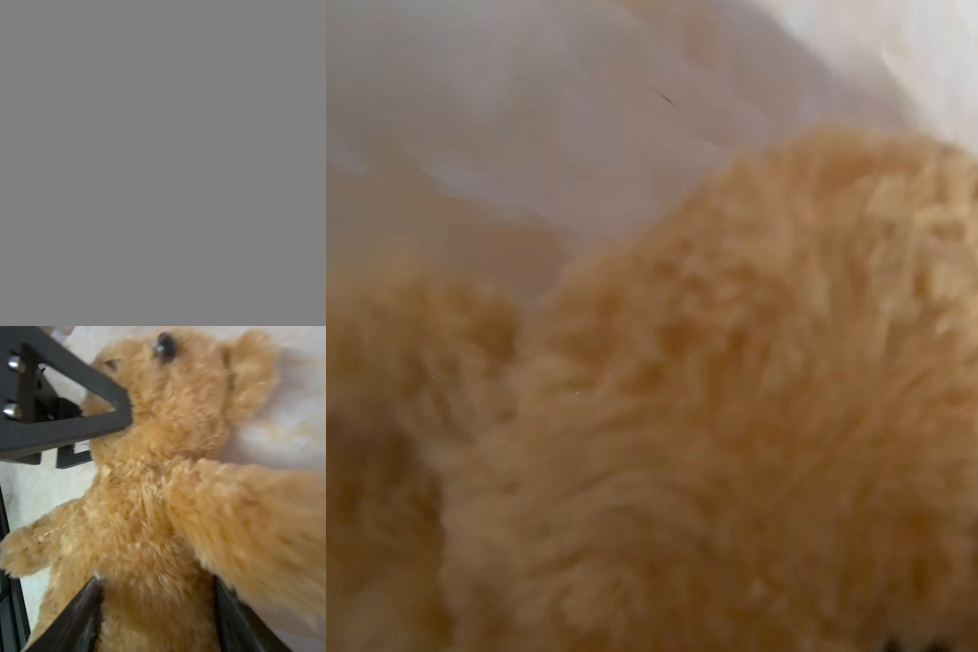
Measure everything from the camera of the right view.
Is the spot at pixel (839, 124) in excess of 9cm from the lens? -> yes
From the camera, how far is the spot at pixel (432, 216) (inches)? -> Roughly 4.2in from the viewpoint.
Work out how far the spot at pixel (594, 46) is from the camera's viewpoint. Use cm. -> 11.9cm from the camera.
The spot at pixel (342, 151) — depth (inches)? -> Depth: 4.0in.
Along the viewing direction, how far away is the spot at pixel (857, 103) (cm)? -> Roughly 15.6cm from the viewpoint.
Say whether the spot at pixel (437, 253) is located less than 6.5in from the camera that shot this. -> yes
